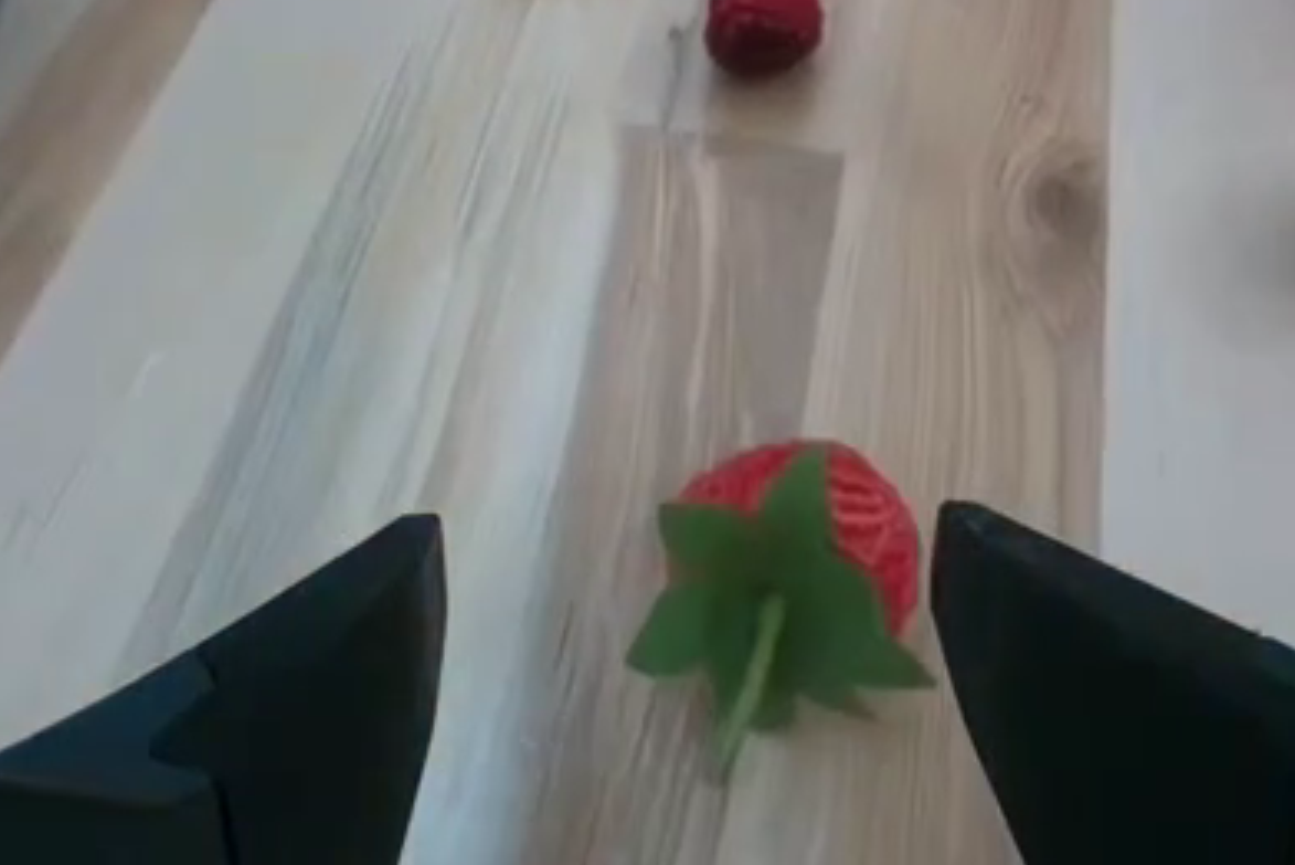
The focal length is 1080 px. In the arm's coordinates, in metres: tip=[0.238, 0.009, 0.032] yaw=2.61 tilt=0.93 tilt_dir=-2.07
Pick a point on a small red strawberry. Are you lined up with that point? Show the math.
Small red strawberry: at (789, 535)
Spot straight below the gripper: (677, 644)
Gap right in the image ≈ 0.014 m
Gap up in the image ≈ 0.008 m
Image right, in the arm's axes = (cos(yaw), sin(yaw)) = (cos(2.61), sin(2.61)) = (-0.862, 0.507)
Image up, in the arm's axes = (-sin(yaw), cos(yaw)) = (-0.507, -0.862)
Move = gap right × image right + gap up × image up = 0.014 × (-0.862, 0.507) + 0.008 × (-0.507, -0.862) = (-0.016, 0.000) m
New position = tip + move = (0.238, 0.009) + (-0.016, 0.000) = (0.222, 0.009) m
Distance to move = √((-0.016)² + 0.000²) = 0.016 m
Lined up (within 0.02 m)? 0.016 < 0.02, so yes
